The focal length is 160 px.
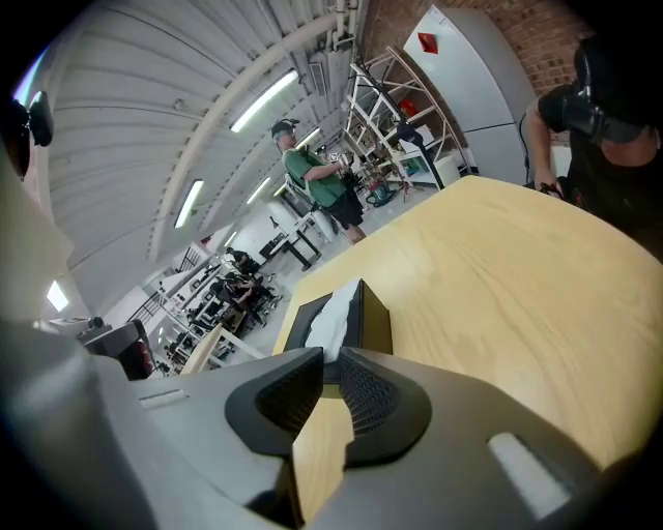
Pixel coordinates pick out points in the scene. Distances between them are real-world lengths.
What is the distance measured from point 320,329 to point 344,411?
0.335 feet

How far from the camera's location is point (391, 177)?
3376mm

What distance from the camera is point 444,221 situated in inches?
9.96

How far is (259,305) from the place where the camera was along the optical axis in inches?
116.90

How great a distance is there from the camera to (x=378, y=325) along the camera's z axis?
0.523 feet

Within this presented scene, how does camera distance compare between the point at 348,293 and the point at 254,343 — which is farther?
the point at 254,343

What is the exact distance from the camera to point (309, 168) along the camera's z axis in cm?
110.9

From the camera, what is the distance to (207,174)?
7.766ft

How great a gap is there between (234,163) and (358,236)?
3.508 meters

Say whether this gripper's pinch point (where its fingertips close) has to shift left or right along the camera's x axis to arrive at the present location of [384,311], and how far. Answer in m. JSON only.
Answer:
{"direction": "right", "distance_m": 0.075}

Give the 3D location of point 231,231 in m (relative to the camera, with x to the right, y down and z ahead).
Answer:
(-3.186, -1.211, 4.414)

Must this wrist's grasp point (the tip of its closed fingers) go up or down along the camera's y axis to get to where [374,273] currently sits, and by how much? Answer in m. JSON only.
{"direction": "up", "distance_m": 0.045}

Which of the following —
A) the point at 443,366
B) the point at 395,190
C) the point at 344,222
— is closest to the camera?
the point at 443,366

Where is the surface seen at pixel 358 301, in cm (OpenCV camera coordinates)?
(2.7, 3.3, 15.5)

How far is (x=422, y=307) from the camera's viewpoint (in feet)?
0.577

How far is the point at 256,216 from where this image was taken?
452.3 centimetres

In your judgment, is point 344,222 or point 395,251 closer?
point 395,251

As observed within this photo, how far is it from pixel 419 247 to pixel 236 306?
341.3cm

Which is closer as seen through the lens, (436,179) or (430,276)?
(430,276)

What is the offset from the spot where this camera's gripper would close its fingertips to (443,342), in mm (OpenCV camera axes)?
(120, 20, 24)

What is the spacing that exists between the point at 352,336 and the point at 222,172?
419.7cm

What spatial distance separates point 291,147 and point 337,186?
1.844 feet

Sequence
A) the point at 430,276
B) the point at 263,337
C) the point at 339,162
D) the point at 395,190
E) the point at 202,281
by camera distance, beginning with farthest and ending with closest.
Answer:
the point at 202,281
the point at 395,190
the point at 263,337
the point at 339,162
the point at 430,276

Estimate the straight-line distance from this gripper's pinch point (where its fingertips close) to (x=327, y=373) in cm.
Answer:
3.3

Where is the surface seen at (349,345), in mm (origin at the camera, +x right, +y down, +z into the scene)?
(15, 63, 123)

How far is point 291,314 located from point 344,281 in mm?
170

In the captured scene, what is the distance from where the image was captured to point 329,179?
1221mm
